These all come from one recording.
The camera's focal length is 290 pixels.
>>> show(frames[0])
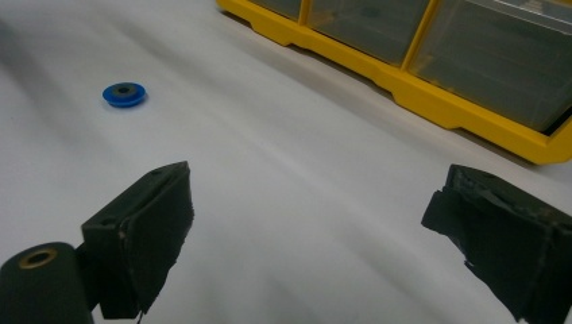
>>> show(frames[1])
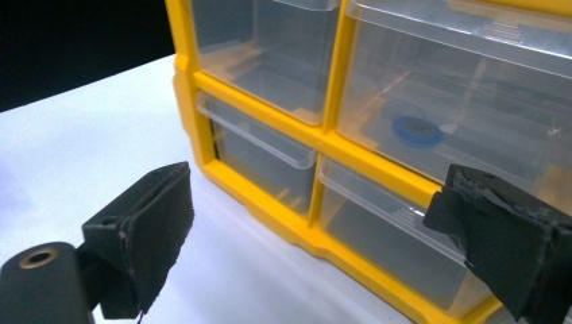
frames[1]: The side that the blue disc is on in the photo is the right.
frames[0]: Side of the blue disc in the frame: left.
